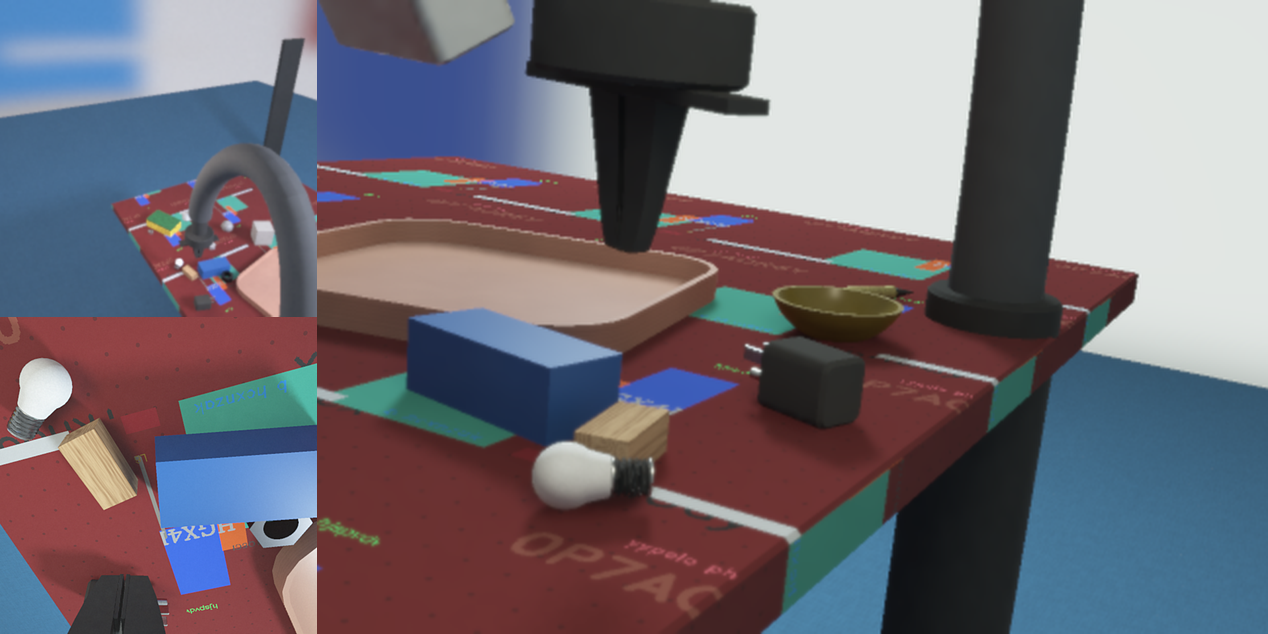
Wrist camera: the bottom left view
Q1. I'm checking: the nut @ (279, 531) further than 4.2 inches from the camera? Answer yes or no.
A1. yes

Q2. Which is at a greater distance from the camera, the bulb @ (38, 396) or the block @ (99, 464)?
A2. the block

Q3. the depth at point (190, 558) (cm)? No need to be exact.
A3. 20 centimeters

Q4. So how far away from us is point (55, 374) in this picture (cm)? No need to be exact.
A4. 12 centimeters

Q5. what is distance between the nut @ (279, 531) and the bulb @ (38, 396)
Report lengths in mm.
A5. 156 millimeters

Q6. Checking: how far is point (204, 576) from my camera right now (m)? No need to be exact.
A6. 0.21 meters

